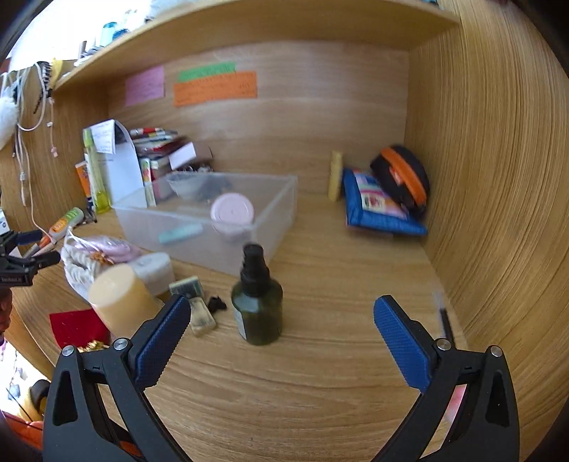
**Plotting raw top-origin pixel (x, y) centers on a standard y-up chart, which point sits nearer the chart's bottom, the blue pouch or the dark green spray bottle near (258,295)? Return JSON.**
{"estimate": "the blue pouch"}

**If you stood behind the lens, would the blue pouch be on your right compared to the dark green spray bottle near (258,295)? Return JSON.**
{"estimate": "yes"}

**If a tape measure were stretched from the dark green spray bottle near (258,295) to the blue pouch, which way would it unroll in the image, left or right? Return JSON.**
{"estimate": "right"}

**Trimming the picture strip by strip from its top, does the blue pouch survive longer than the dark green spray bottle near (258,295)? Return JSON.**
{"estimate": "no"}

